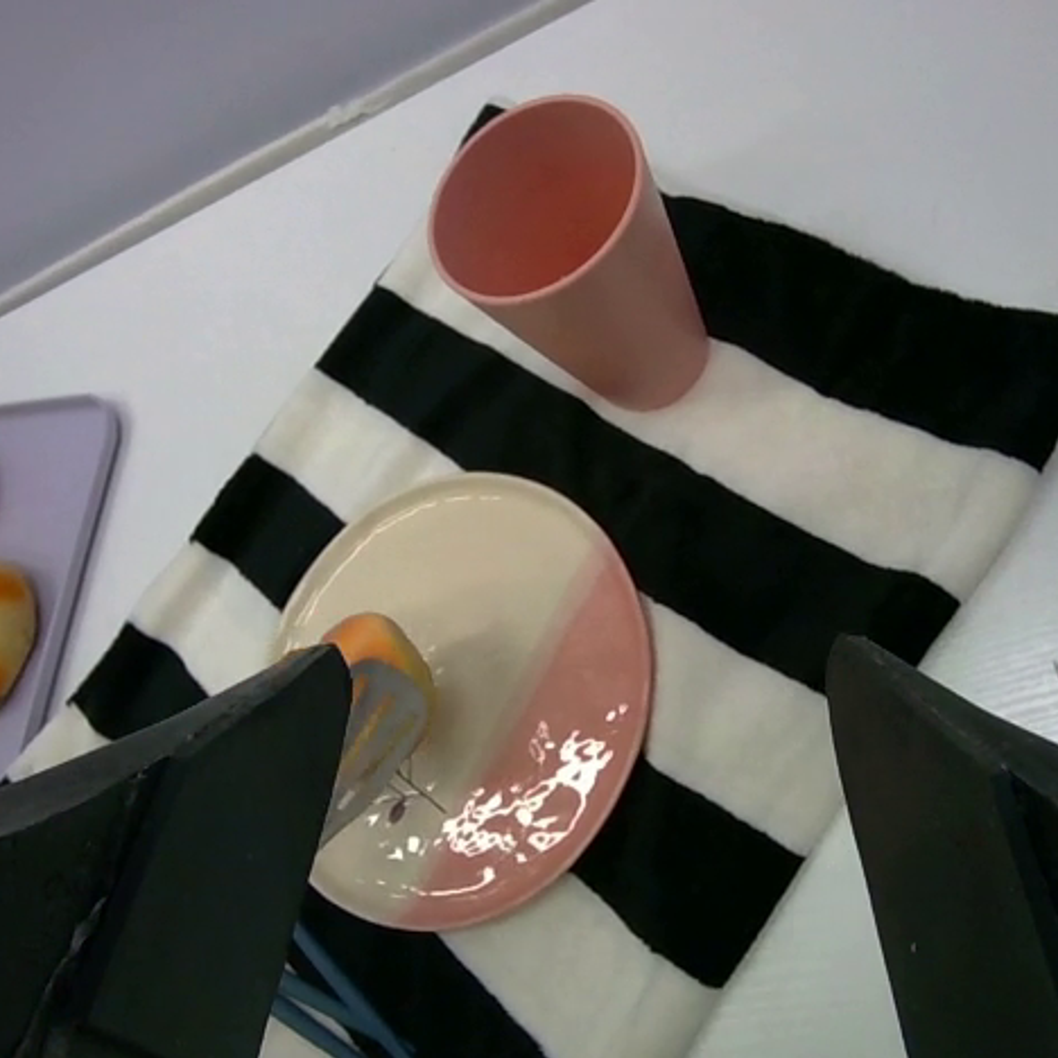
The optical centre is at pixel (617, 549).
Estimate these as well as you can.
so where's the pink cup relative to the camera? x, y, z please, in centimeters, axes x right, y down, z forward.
(-2.8, -13.4, 37.7)

